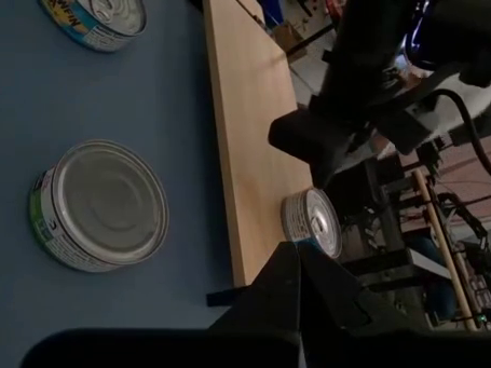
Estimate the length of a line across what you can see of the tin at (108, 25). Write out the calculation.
Actual size ≈ 7.0 cm
Edges: (59, 25), (145, 25)
Size in pixels = 145 - 59 = 86 px
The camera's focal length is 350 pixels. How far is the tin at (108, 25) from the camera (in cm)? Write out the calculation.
Depth = focal length × actual size / size in pixels = 350 × 7.0 / 86 = 28.5 cm
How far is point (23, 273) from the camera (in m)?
0.199
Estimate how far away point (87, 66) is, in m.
0.289
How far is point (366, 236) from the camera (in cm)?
262.3
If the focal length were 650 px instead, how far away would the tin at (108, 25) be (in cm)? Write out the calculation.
Depth = focal length × actual size / size in pixels = 650 × 7.0 / 86 = 52.9 cm
